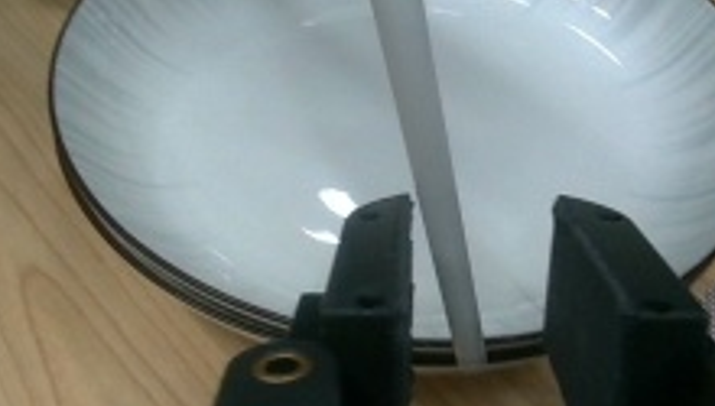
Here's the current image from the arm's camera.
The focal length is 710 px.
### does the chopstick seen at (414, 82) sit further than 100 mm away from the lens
no

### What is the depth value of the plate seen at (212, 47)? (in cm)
Roughly 21.9 cm.

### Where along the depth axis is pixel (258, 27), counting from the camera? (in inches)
Its depth is about 9.0 in.

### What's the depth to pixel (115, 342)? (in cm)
It's roughly 16.9 cm from the lens.

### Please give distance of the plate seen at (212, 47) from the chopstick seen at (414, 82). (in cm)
Straight line: 15.8 cm.

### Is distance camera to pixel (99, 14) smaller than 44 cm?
yes

